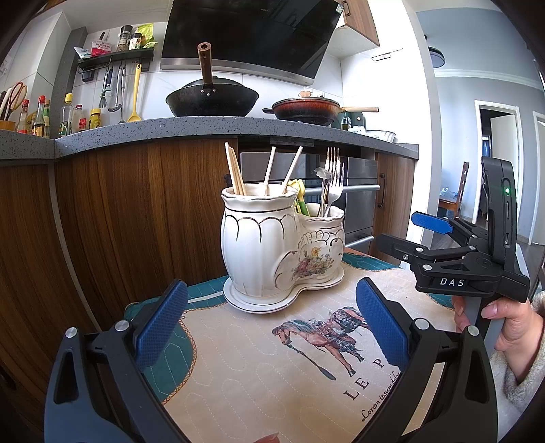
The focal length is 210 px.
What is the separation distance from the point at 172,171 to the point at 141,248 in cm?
19.5

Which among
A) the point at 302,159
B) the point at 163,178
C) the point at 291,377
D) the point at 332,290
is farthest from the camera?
the point at 302,159

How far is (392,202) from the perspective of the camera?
905mm

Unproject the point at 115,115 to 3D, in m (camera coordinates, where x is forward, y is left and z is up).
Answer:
(0.672, 0.708, 0.496)

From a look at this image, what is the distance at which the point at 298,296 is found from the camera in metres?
0.28

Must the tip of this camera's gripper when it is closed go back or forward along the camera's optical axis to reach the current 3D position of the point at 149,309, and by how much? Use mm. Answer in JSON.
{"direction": "back", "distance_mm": 53}

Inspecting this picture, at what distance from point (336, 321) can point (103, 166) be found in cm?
51.8

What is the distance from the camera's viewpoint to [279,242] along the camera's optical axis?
0.697ft

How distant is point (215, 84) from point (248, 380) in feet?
2.35

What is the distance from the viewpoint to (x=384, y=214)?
87.7cm

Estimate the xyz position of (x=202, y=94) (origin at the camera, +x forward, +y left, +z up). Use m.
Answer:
(0.553, 0.214, 0.413)

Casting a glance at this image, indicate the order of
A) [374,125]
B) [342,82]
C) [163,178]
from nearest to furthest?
[163,178] → [374,125] → [342,82]

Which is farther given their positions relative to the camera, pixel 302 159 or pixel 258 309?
pixel 302 159

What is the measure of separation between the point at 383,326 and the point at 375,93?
1475 mm

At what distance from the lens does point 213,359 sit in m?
0.18

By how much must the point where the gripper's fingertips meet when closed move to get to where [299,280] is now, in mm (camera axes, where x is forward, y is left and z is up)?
(144, -41, -43)

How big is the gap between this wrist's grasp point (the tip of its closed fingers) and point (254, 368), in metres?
0.12

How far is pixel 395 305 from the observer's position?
0.08 metres

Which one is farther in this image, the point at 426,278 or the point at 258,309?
the point at 258,309

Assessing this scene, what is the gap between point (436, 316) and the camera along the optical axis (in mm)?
201

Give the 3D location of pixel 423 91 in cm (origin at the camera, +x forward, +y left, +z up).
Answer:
(76.0, -86.7, 74.4)

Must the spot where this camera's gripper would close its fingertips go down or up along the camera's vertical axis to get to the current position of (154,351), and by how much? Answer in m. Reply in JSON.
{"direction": "down", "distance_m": 0.019}

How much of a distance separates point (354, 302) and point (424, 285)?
0.15 meters

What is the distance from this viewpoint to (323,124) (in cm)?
87.4

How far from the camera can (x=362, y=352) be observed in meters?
0.18

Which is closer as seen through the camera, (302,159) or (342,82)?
(302,159)

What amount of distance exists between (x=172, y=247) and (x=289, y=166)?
37.3cm
